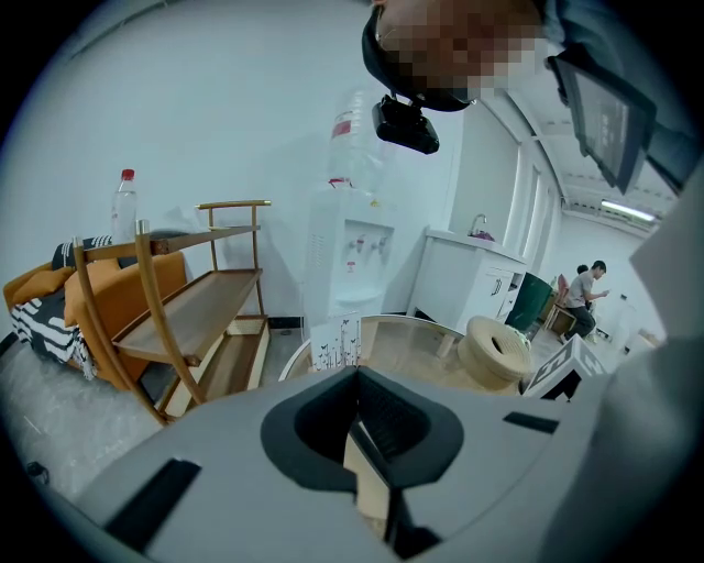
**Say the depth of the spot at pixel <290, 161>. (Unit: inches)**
About 29.7 in from the camera.

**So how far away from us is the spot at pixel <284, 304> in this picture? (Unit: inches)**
41.0 in, roughly.

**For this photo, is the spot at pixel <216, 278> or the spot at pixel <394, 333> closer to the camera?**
The spot at pixel <394, 333> is closer to the camera.

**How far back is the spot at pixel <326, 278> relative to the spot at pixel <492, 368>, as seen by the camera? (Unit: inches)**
By about 13.7 in.

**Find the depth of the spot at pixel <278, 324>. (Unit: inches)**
42.5 in or so.

